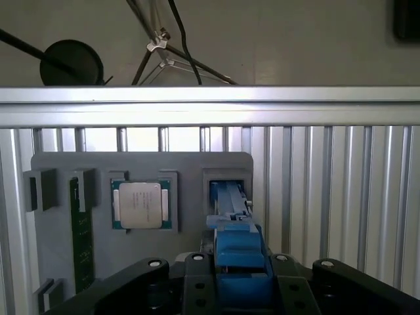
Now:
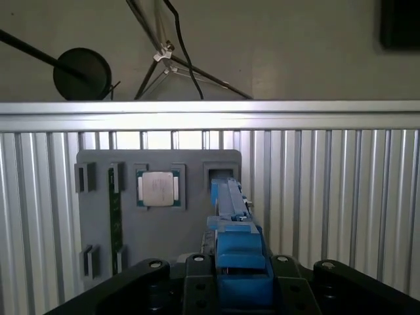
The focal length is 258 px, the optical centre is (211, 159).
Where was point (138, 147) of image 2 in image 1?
[115, 149]
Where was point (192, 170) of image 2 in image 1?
[187, 179]
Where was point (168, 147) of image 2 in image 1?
[155, 149]
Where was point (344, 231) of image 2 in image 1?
[386, 258]
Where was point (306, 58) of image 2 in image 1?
[314, 52]
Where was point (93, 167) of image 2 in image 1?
[53, 176]
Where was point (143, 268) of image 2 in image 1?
on the gripper
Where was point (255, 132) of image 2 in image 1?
[271, 128]
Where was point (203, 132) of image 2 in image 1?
[201, 129]
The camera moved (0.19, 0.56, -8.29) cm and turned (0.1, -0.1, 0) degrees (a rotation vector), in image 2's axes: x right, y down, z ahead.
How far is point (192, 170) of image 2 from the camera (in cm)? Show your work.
Match in image 1: (187, 179)
Lens distortion: small
With the camera's turn undone = (187, 179) rotated by (-0.1, 0.1, 0) degrees = (187, 179)
Disparity in y = 179 − 170 = 9 px, too small to triangulate
Depth by eye ≈ 32.3 cm
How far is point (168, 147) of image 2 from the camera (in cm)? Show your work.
Match in image 1: (155, 149)
Lens distortion: small
With the camera's turn undone = (155, 149) rotated by (-0.1, 0.1, 0) degrees = (155, 149)
Disparity in x = 155 − 168 = -13 px
Pixels from centre = 155 − 211 = -56 px
Depth = (focal length × move right − pixels from centre × move ahead) ÷ disparity = (258 × 0.19 − (-56) × (-8.29)) ÷ (-13) = (49.02 − 464.24) ÷ (-13) = -415.22 ÷ (-13) = 31.9 cm
